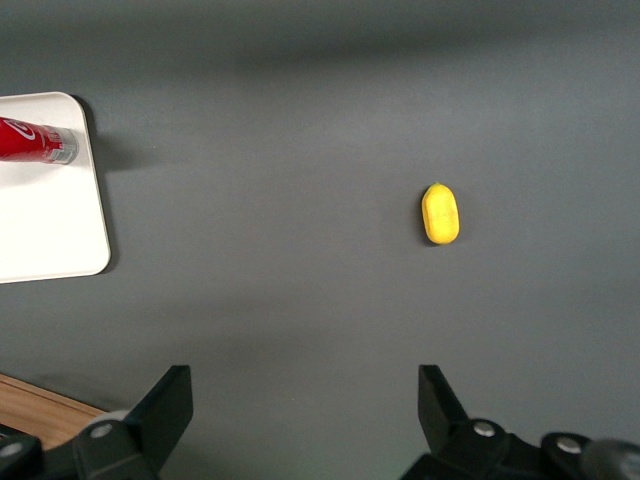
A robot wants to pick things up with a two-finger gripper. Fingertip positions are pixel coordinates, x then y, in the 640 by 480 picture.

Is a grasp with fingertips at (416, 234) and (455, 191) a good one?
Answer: Yes

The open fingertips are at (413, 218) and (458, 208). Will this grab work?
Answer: Yes

